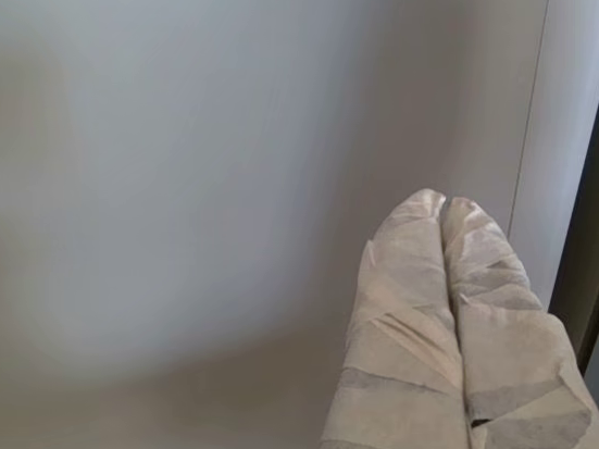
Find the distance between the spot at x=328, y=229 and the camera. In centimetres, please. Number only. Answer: 49.4
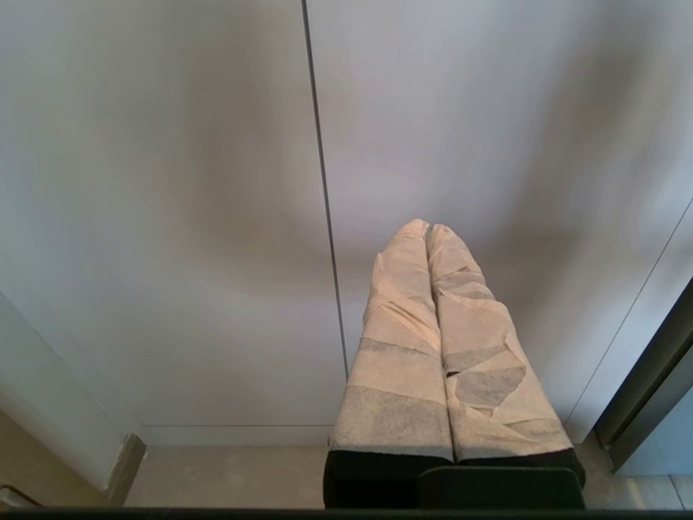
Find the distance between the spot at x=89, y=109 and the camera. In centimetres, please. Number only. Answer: 50.9
